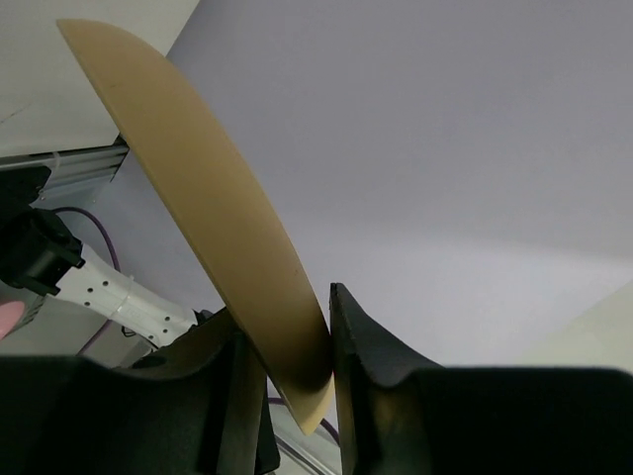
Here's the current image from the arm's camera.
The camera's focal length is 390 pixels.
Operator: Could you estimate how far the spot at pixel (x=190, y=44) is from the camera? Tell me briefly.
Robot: 665 millimetres or so.
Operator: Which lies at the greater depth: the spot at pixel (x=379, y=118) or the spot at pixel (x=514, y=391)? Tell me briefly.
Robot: The spot at pixel (x=379, y=118), by depth.
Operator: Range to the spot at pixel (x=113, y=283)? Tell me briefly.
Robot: About 512 millimetres from the camera.
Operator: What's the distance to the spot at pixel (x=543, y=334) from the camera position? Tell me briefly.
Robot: Looks like 730 millimetres.
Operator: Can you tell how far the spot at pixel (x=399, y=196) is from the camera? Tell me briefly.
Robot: Somewhere near 691 millimetres.
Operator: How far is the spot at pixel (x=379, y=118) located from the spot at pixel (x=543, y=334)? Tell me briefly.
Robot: Straight line: 511 millimetres.
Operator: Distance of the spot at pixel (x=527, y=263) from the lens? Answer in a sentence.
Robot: I'd say 690 millimetres.
